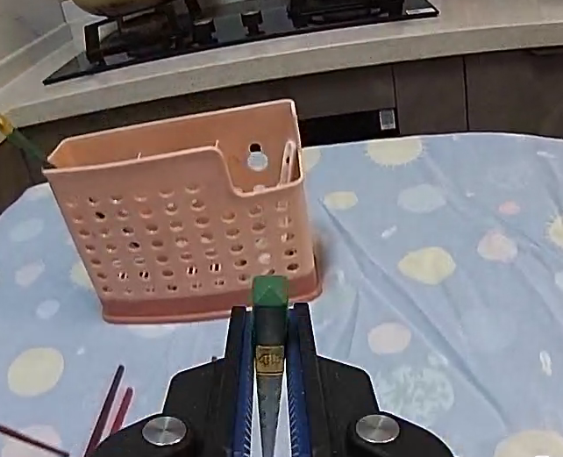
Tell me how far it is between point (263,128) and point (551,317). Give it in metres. 0.256 m
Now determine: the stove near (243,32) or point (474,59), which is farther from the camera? the stove near (243,32)
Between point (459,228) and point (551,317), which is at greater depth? point (459,228)
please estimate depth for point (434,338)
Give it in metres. 0.365 m
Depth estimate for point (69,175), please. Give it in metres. 0.359 m
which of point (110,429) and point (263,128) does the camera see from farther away point (263,128)
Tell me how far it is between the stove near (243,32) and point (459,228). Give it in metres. 0.647 m
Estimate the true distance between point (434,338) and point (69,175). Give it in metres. 0.278 m
